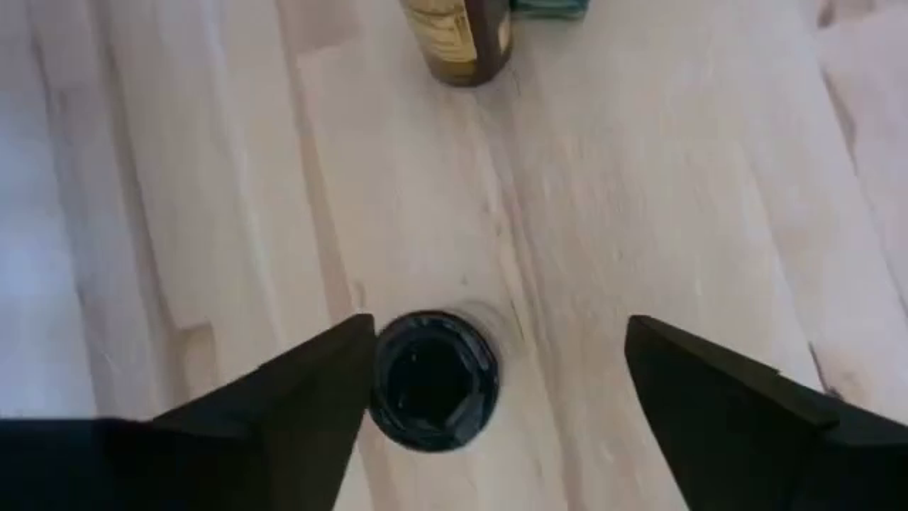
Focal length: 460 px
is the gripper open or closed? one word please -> open
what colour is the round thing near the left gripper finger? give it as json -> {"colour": "black"}
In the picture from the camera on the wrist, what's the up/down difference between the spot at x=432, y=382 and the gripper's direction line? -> Down 3.0 cm.
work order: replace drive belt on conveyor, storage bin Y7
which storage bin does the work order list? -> bin Y7
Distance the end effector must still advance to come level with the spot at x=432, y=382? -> 2.6 cm.
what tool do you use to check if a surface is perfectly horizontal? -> a spirit level
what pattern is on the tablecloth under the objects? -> no tablecloth, just bare wood
